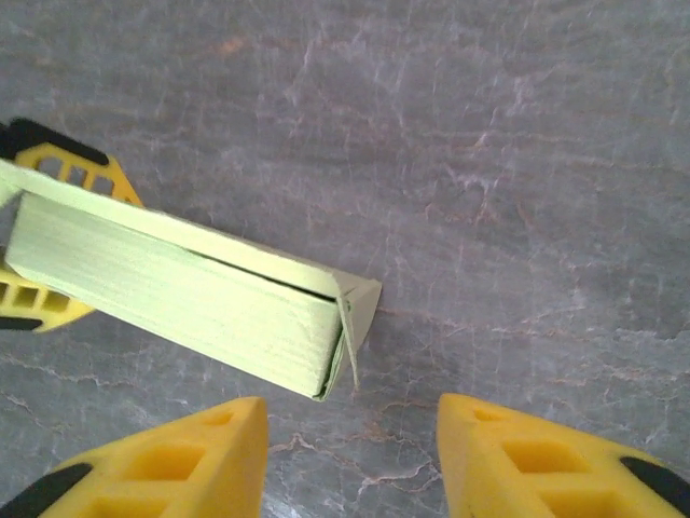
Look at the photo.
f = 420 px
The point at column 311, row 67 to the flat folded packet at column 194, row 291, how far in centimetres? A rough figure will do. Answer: 20
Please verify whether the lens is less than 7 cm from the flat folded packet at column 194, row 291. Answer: No.
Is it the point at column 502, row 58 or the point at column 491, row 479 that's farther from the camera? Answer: point at column 502, row 58
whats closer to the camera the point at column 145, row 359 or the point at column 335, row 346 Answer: point at column 335, row 346
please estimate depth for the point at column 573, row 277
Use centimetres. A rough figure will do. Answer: 25
